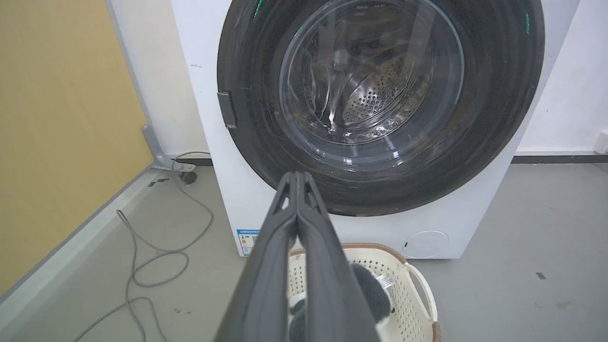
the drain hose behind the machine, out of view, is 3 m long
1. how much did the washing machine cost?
can't tell from the photo
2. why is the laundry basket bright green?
the basket isn't green, it's a cream or beige colour.
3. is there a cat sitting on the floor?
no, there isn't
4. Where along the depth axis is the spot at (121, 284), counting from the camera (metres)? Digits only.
0.648
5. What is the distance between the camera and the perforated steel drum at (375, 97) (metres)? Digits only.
0.447
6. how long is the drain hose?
the drain hose is 3 m long.
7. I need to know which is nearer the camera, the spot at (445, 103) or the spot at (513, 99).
spot at (513, 99)
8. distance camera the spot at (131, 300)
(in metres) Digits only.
0.606
